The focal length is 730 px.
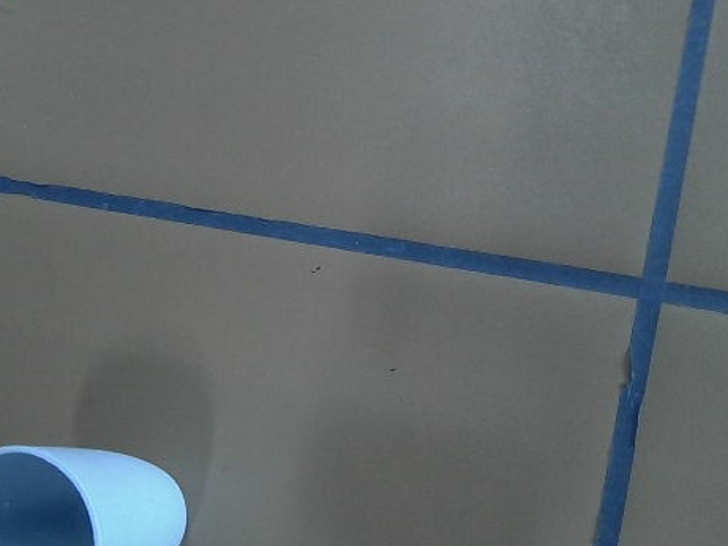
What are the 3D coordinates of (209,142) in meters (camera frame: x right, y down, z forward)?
(-0.085, -0.071, 0.397)

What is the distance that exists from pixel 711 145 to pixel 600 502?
171 millimetres

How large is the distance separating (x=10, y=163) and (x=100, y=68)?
0.252 ft

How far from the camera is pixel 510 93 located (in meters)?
0.370

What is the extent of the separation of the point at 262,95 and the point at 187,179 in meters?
0.061

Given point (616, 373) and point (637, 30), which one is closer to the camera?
point (616, 373)

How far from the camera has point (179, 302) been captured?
383 mm

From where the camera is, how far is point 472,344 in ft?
1.151

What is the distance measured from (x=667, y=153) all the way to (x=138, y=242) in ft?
0.888

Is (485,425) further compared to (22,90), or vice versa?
(22,90)

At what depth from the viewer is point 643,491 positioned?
0.325m

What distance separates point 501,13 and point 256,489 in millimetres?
270

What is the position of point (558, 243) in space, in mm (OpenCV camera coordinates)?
(92, -14, 352)

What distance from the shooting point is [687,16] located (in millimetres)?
361

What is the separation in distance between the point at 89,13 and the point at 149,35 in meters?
0.044

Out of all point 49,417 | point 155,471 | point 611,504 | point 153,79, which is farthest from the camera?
point 153,79

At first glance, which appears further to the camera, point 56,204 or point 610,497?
point 56,204

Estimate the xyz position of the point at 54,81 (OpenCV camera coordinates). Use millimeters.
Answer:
(-182, -113, 424)

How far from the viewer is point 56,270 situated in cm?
40.1

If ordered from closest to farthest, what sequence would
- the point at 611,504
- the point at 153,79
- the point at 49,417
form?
the point at 611,504, the point at 49,417, the point at 153,79

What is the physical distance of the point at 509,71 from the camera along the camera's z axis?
0.373m

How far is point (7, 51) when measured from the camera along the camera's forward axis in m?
0.435

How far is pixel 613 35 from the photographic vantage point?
0.366 m
